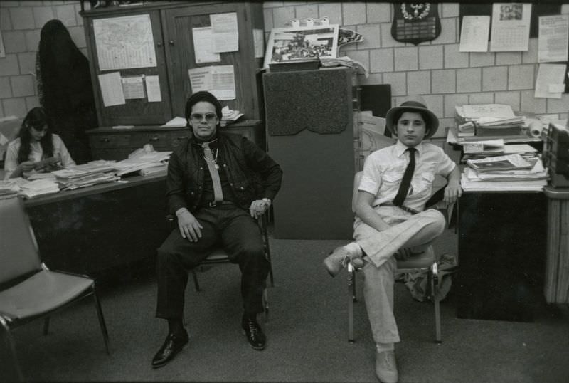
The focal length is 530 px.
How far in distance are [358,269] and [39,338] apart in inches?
60.5

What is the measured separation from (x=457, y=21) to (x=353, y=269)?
249cm

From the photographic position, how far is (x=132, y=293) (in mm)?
3193

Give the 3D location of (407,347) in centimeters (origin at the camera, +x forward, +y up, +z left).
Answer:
(241, -71, -56)

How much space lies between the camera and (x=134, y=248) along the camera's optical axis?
303 centimetres

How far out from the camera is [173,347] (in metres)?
2.39

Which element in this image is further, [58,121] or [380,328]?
[58,121]

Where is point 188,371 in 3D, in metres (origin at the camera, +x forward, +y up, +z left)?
(2.26, -0.77, 0.41)

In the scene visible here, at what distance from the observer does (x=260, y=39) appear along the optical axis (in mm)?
4180

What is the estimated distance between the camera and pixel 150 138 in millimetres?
4223

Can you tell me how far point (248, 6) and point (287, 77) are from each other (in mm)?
678

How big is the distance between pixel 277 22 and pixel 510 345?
3.04 metres

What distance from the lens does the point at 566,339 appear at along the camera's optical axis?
2373 mm

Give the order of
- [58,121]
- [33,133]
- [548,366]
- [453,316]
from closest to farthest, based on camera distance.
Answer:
[548,366], [453,316], [33,133], [58,121]

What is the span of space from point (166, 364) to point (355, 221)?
1104 mm

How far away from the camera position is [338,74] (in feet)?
12.1

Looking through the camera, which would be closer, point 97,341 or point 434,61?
point 97,341

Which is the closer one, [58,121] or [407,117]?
[407,117]

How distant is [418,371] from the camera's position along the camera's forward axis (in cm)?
221

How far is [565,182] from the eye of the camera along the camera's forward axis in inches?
91.1

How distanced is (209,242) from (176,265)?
8.5 inches

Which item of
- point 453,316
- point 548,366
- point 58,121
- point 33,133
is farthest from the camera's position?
point 58,121

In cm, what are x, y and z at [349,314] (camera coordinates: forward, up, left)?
(246, -57, -30)
